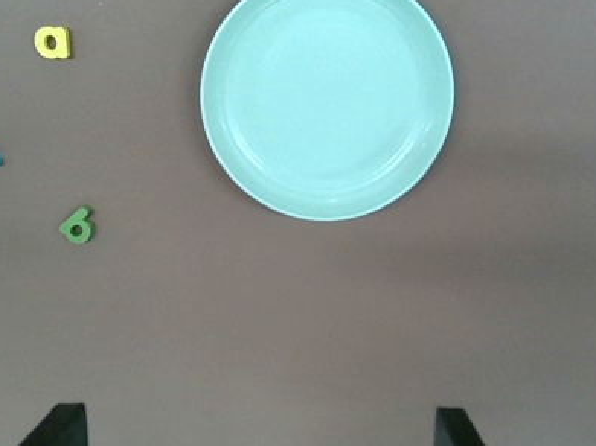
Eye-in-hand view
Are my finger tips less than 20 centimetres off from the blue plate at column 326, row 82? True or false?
false

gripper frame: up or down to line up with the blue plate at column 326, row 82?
up

